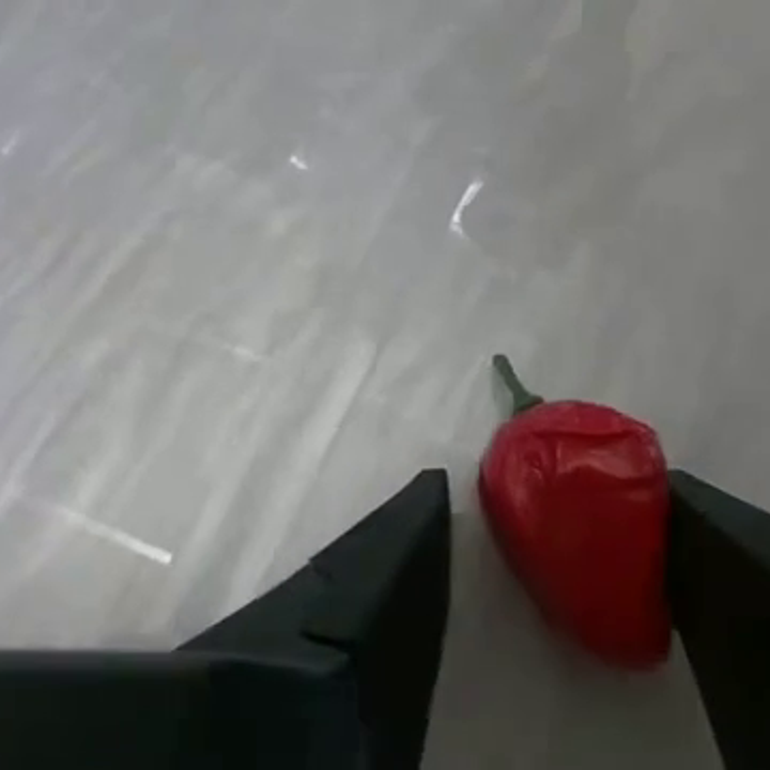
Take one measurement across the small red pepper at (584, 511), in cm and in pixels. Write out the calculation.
Real size: about 2.5 cm
Edge pixels: (489, 513), (668, 510)
Apparent size = sqrt((668 - 489)^2 + (513 - 510)^2) = 179 px
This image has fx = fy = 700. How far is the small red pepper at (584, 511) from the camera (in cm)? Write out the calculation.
Depth = focal length * real size / apparent size = 700 * 2.5 / 179 = 9.8 cm
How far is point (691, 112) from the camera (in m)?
0.133
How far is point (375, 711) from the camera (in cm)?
6.5
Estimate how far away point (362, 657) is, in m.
0.061
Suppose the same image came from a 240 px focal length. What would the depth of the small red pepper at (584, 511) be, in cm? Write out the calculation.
Depth = focal length * real size / apparent size = 240 * 2.5 / 179 = 3.4 cm
